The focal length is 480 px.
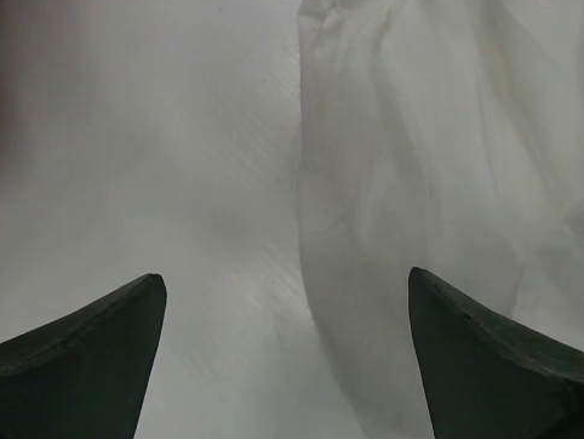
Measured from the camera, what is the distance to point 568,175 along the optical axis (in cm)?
17.3

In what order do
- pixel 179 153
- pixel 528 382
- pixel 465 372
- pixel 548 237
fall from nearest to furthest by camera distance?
pixel 528 382 < pixel 465 372 < pixel 548 237 < pixel 179 153

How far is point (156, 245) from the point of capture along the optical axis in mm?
235

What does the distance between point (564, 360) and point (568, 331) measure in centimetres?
10.9

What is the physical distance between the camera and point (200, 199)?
228mm

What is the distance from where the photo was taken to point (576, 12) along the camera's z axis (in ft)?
0.576

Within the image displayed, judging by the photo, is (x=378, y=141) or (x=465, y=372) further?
(x=378, y=141)

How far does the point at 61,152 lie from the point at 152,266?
0.085 meters

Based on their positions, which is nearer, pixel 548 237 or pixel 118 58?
pixel 548 237

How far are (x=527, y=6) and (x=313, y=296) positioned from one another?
5.64 inches

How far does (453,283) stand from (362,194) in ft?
0.167

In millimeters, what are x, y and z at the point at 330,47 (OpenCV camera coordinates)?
(17, -75, 209)

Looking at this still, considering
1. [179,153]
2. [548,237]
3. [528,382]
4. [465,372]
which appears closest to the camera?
[528,382]

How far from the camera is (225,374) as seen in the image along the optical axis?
218mm

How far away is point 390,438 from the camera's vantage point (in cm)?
19.1

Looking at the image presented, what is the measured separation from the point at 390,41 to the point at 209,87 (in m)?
0.087

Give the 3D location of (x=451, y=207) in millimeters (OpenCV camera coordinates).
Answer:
(63, -5, 187)

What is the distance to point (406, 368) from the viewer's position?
190 millimetres

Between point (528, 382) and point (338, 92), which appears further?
point (338, 92)

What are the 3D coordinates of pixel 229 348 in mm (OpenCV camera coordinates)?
(-28, 59, 218)

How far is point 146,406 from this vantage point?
0.232 metres

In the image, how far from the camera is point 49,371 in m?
0.083

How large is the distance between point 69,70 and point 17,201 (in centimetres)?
7.9
